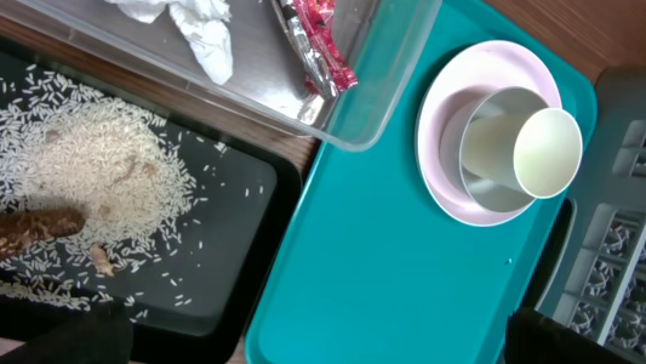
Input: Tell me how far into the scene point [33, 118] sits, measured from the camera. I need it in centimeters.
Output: approximately 27.6 centimeters
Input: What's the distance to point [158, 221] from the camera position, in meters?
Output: approximately 0.317 meters
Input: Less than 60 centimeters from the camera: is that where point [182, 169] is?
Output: yes
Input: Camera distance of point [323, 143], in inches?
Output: approximately 13.7 inches
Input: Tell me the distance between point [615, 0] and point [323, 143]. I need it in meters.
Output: approximately 0.404 meters
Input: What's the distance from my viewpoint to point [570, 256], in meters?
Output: approximately 0.433 meters
